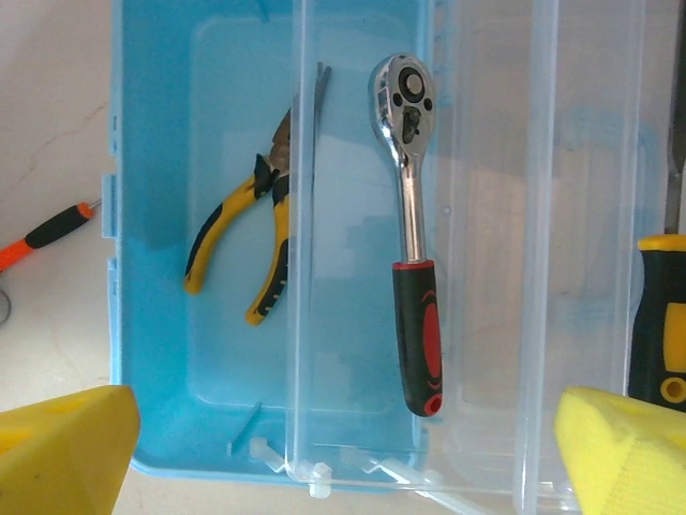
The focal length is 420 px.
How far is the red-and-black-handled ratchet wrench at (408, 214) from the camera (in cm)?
17.2
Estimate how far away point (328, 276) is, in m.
0.262
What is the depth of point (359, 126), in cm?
25.8
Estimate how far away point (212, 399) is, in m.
0.273
